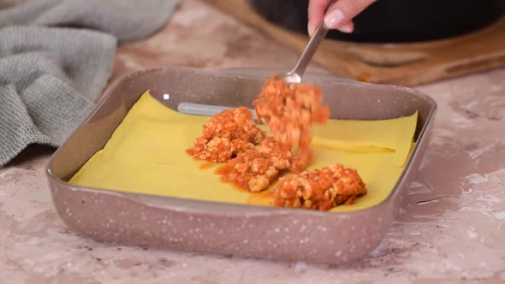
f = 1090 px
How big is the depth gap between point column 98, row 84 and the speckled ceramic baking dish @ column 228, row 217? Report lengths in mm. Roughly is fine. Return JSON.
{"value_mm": 377}

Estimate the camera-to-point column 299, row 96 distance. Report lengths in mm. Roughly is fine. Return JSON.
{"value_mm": 862}

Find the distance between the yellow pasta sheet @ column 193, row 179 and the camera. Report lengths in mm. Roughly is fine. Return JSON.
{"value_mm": 847}

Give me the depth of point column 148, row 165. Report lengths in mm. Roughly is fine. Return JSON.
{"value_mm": 864}

